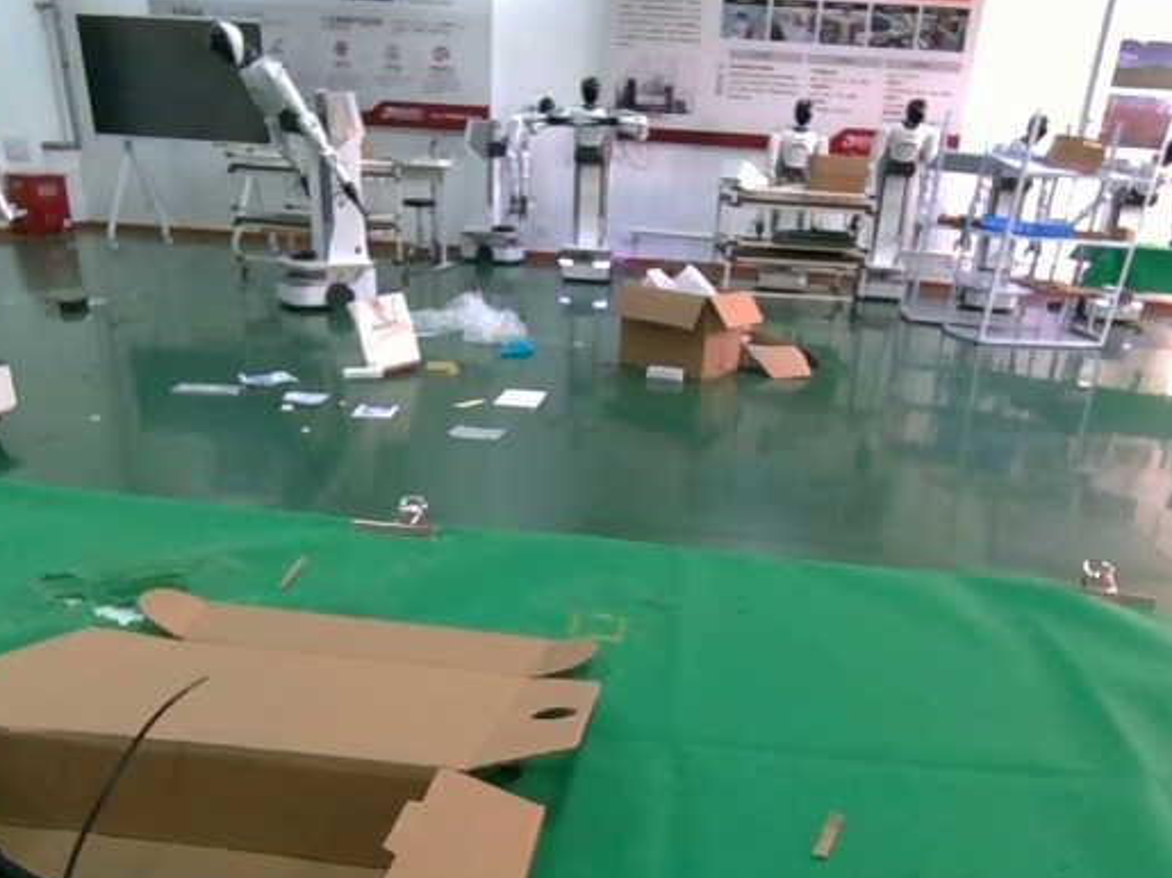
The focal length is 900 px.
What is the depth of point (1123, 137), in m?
5.00
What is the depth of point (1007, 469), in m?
3.25
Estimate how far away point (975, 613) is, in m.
0.67
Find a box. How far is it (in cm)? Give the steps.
Location: (681, 330)
Opposite edges: (621, 328), (742, 338)
Size in pixels = √((742 - 621)² + (338 - 328)²) = 121 px
Physical size ≈ 56.3 cm
Depth = focal length · physical size / size in pixels = 900 · 56.3 / 121 = 418.8 cm
